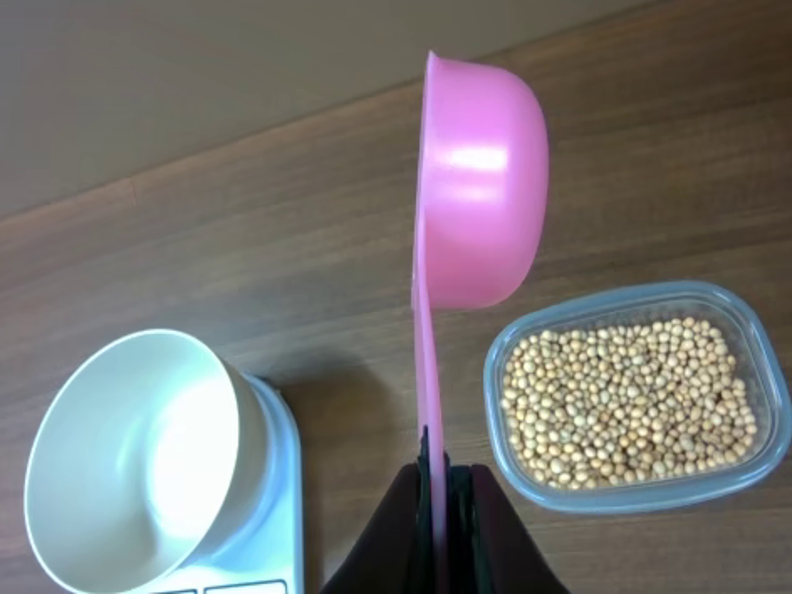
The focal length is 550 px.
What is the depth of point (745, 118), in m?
0.421
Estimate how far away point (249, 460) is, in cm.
34.5
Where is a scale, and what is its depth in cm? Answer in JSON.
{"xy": [257, 562], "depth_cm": 38.2}
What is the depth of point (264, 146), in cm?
56.3
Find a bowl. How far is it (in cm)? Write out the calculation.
Position in the image: (638, 306)
Edges: (491, 434), (778, 367)
Span in the image = √((778 − 491)² + (434 − 367)²) = 295 px
Physical span ≈ 15.9 cm
Depth = focal length × physical span / span in the image = 550 × 15.9 / 295 = 29.6 cm
